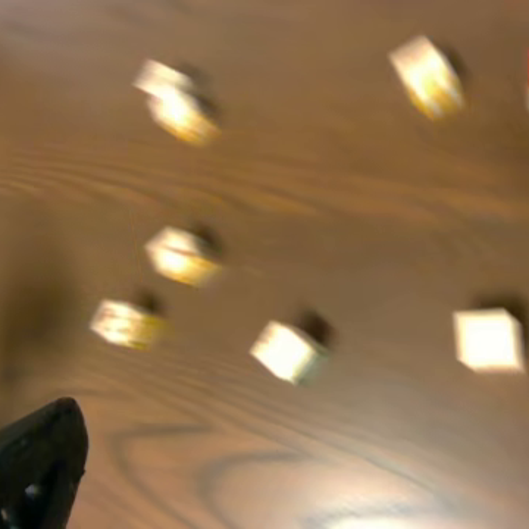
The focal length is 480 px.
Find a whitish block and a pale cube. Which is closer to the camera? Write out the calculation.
Whitish block: at (487, 328), depth: about 28.2 cm
Pale cube: at (125, 324), depth: about 40.4 cm
Depths: 28.2 < 40.4
Closer: whitish block
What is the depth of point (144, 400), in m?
0.41
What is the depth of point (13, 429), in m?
0.08
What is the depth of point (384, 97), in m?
0.38
